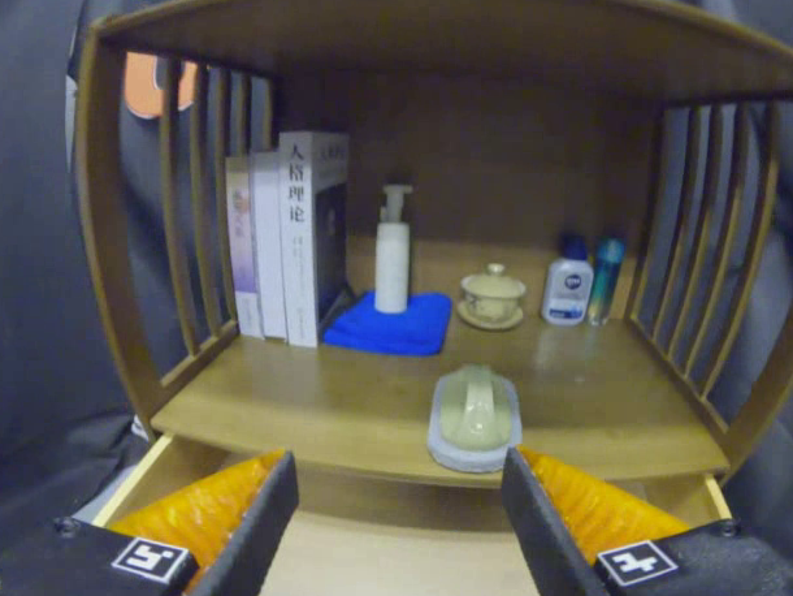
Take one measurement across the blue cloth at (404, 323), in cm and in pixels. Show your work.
Real size ≈ 13.9 cm
Opposite edges: (333, 322), (448, 325)
Size in the image = √((448 - 333)² + (325 - 322)²) = 115 px
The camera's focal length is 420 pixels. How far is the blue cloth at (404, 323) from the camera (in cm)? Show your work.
Depth = focal length × real size / size in the image = 420 × 13.9 / 115 = 50.8 cm
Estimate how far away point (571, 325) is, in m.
0.552
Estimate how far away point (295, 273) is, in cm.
44.2
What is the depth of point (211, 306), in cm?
43.2
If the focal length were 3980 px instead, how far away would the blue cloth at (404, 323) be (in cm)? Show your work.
Depth = focal length × real size / size in the image = 3980 × 13.9 / 115 = 481.1 cm
